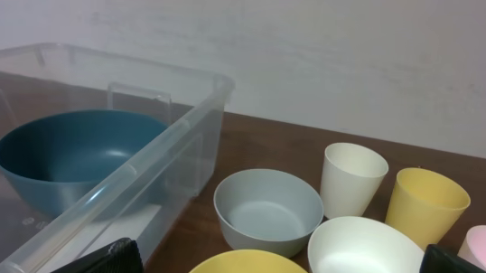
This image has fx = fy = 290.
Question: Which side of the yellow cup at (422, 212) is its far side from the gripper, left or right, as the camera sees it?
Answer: Right

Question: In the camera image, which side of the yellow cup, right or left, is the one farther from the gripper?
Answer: Right

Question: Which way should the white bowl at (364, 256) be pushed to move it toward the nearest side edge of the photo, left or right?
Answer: Right

